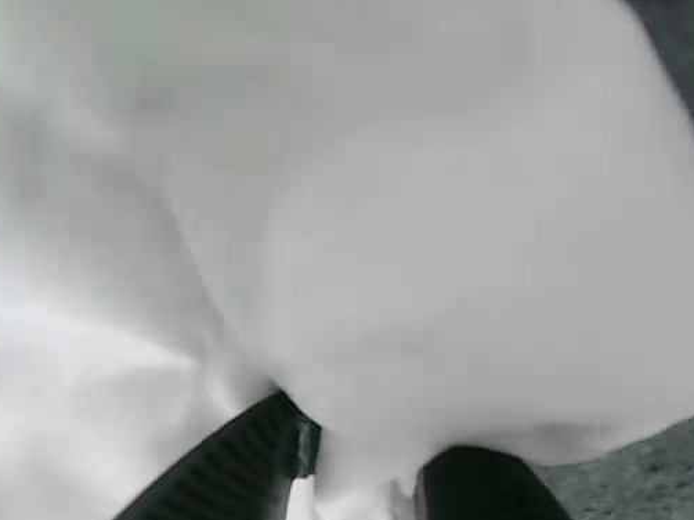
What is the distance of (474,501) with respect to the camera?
9.0cm

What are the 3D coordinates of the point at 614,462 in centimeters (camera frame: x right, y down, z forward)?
(6.0, 4.5, 13.4)

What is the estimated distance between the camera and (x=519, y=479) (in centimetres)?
9.4

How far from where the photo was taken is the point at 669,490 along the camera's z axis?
143mm

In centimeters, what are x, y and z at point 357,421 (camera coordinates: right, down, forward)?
(0.2, 3.2, 12.4)

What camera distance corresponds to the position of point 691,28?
0.080 metres

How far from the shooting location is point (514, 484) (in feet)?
0.304

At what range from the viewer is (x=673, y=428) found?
0.124 metres

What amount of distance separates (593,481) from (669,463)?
0.69 inches

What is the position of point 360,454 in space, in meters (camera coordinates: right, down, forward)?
(0.003, 0.039, 0.125)

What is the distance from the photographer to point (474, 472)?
0.317 ft

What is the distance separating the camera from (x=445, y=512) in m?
0.089

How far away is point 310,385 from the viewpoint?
12.5 cm
